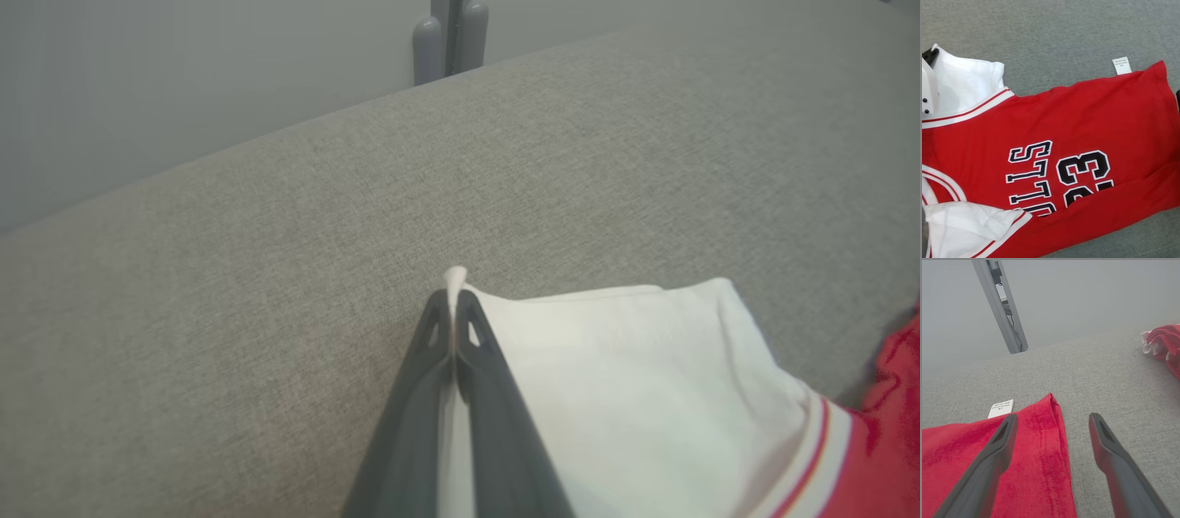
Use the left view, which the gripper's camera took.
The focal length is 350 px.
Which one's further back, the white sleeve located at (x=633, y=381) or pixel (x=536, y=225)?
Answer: pixel (x=536, y=225)
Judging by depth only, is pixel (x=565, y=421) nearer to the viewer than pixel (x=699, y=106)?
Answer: yep
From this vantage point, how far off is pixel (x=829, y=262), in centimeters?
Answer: 15.0 centimeters
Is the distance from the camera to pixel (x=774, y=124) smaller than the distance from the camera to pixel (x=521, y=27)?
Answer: yep
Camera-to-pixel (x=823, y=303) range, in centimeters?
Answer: 14.0 centimeters
